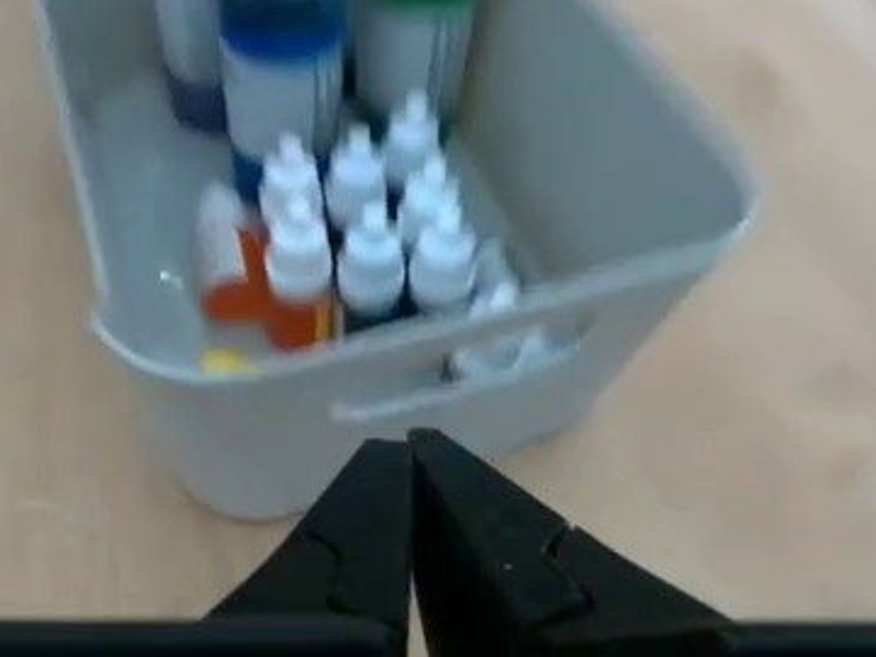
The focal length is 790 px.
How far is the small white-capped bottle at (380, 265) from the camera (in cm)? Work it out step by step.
Actual size ≈ 1.8 cm
Opposite edges: (336, 271), (406, 262)
Size in pixels = √((406 − 336)² + (271 − 262)²) = 71 px
Depth = focal length × actual size ÷ size in pixels = 790 × 1.8 ÷ 71 = 20.0 cm
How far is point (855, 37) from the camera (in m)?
0.331
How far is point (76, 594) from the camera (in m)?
0.184
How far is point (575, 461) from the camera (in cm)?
20.8
